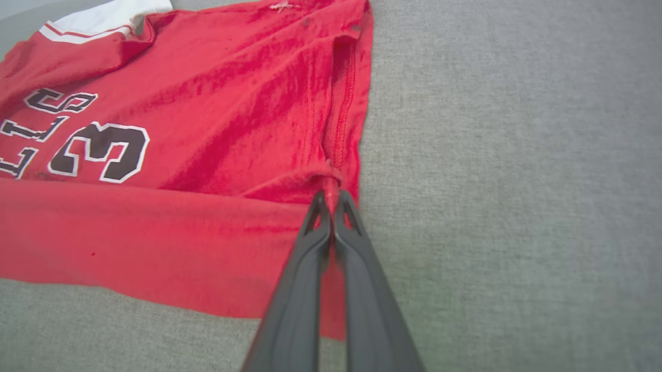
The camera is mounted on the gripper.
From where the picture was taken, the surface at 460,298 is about one hundred twenty-three millimetres away.
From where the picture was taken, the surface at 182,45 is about two hundred twenty-one millimetres away.
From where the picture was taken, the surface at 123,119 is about one hundred eighty-nine millimetres away.
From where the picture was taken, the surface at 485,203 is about one hundred thirty-seven millimetres away.
